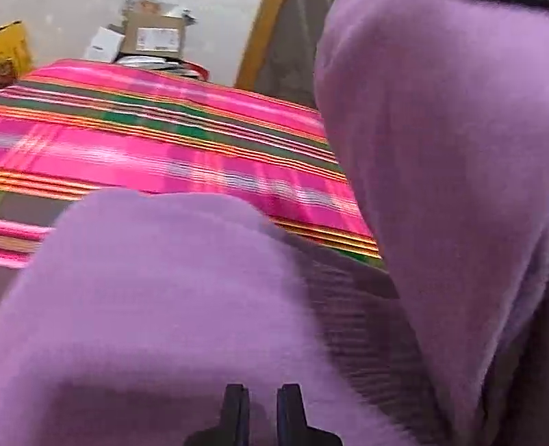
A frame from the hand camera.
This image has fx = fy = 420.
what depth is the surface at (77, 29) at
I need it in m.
1.250
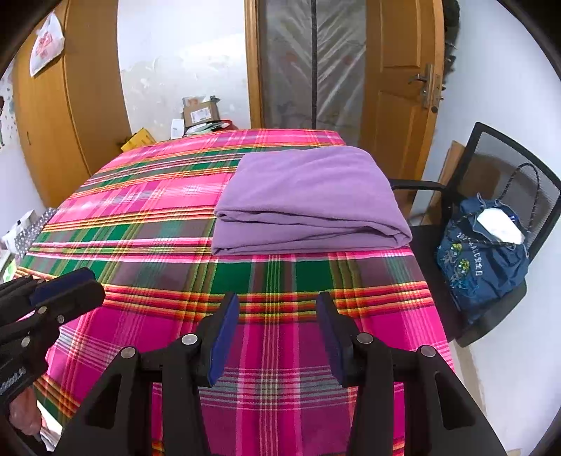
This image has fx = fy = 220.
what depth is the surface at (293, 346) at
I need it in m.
0.145
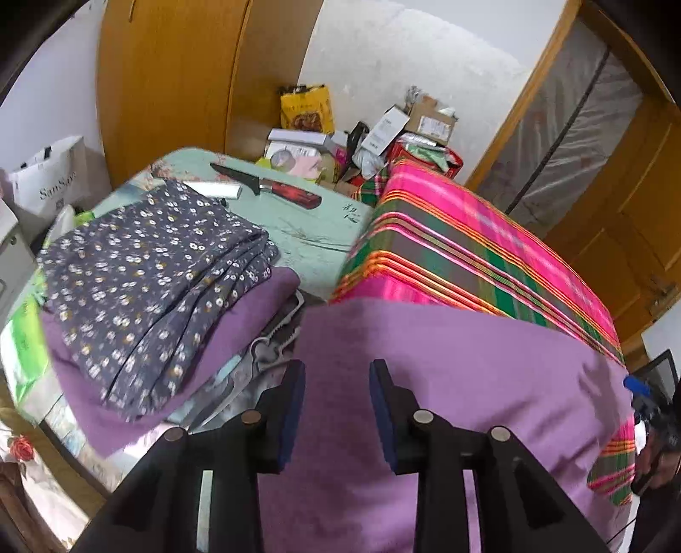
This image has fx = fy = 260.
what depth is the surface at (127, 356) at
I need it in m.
0.156
